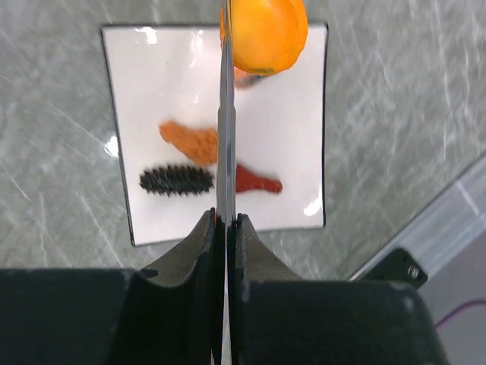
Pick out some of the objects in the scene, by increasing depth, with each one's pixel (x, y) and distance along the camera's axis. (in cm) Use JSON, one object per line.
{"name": "white square tray", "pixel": [158, 74], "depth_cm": 28.6}
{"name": "black spiky object", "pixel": [168, 180], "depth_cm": 29.7}

